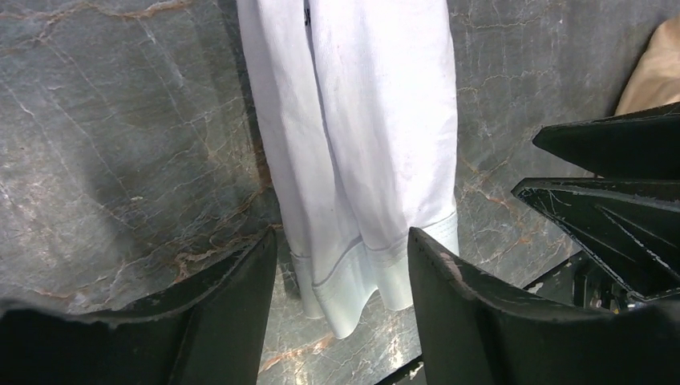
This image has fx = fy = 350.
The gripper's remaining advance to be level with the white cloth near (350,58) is 1.8 inches.
